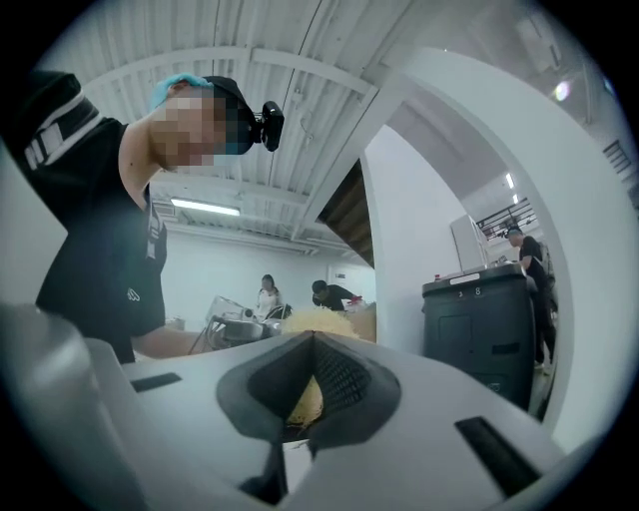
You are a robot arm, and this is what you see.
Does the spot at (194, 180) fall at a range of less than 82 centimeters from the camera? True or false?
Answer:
false
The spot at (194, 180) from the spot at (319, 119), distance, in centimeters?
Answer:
197.5 centimeters
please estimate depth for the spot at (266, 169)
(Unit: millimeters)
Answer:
1785 millimeters
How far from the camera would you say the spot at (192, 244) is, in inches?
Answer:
107.3 inches
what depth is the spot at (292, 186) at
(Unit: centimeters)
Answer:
208.1 centimeters
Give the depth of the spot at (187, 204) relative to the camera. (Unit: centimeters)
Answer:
187.6 centimeters
